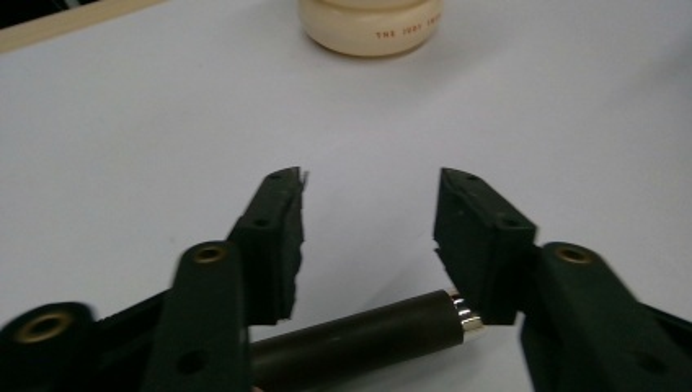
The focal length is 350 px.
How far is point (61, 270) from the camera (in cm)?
14.2
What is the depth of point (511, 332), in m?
0.127
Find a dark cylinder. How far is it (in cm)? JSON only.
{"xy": [359, 335], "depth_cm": 11.1}
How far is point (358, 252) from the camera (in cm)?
14.8
